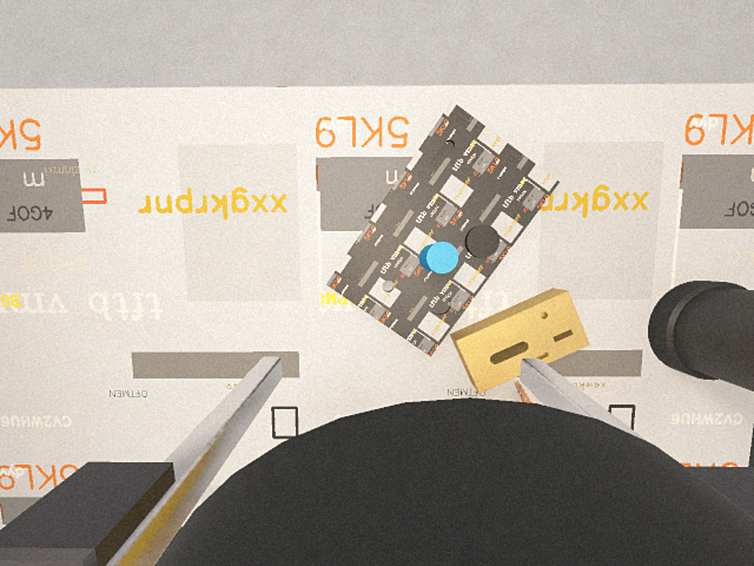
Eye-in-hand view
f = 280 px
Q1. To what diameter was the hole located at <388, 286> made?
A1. ~1 cm

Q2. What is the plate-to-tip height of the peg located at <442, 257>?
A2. ~4 cm

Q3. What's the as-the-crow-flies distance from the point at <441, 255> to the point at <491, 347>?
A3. ~10 cm

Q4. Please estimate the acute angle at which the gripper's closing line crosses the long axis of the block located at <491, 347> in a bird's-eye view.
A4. ~25°

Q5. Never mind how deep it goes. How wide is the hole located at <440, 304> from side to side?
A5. ~2 cm

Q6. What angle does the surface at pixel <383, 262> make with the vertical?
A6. ~90°

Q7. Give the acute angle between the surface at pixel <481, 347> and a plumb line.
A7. ~90°

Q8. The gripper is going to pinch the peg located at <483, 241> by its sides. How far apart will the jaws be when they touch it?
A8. ~3 cm

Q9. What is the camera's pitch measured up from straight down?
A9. ~5°

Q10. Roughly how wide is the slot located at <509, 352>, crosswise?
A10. ~1 cm

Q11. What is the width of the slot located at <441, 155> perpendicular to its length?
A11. ~1 cm

